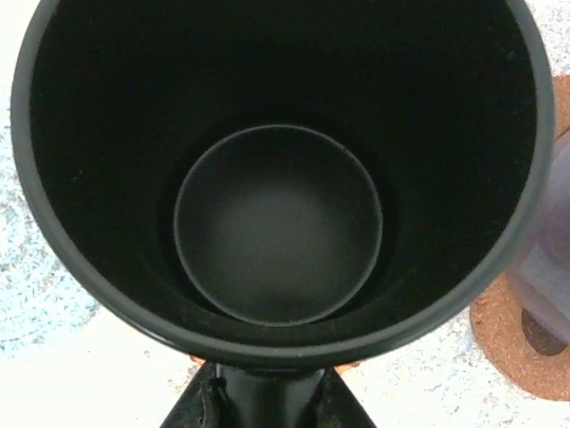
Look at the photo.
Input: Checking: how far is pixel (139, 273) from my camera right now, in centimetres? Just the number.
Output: 9
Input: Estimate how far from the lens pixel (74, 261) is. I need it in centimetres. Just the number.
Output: 6
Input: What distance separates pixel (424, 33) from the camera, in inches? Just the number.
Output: 4
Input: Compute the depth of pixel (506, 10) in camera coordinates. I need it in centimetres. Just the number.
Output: 8
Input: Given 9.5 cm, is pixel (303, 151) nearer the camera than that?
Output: No.
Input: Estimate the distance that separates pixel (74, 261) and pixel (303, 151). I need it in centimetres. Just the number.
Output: 8
